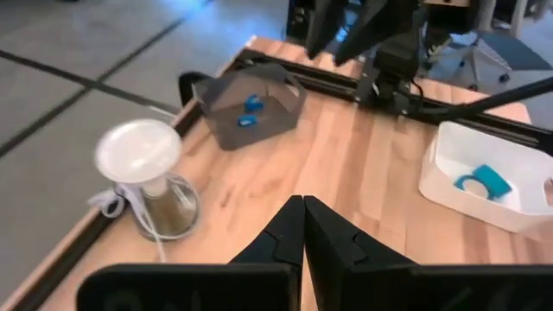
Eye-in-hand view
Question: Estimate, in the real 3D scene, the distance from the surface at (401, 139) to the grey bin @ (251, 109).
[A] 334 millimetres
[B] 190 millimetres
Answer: [A]

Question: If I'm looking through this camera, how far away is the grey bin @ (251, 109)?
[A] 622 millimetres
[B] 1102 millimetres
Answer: [A]

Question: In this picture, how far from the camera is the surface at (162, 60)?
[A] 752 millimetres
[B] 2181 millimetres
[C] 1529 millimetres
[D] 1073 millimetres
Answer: [B]

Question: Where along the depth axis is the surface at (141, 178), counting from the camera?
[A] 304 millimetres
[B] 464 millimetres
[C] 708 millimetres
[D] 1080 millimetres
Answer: [A]

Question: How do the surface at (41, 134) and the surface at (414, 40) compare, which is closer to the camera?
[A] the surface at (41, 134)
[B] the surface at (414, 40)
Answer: [B]

